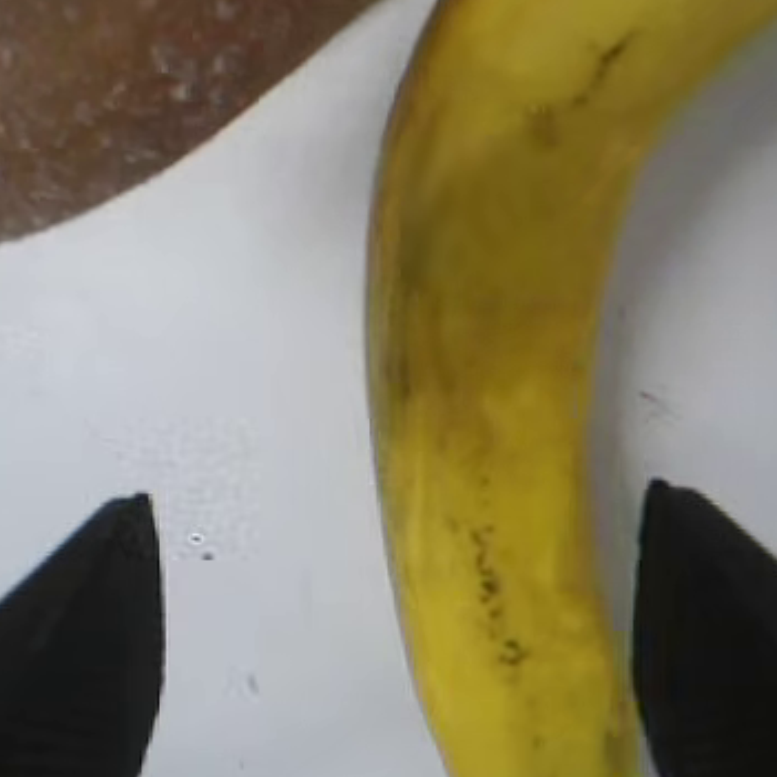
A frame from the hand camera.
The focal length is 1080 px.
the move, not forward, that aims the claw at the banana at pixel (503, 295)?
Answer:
0.016 m to the right; 0.018 m up
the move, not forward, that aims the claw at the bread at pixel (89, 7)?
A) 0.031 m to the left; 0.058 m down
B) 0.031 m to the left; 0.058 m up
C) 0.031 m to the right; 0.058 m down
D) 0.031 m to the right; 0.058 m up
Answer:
B
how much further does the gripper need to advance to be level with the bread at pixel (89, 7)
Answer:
0.019 m
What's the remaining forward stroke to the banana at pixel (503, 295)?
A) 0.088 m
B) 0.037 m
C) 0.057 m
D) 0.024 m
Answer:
B
